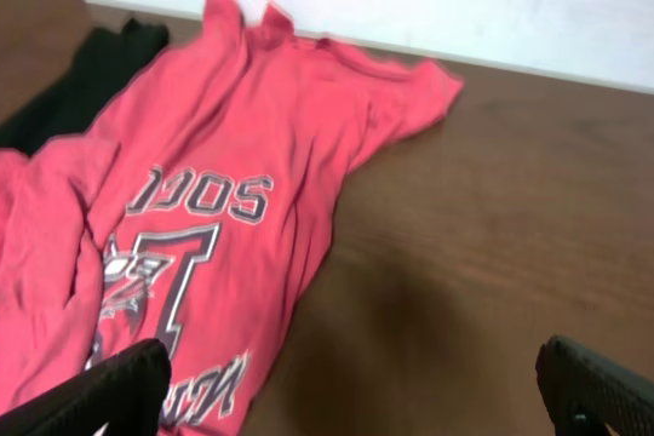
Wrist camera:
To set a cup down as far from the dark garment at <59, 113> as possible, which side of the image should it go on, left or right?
Right.
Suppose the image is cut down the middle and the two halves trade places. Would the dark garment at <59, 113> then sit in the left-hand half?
No.
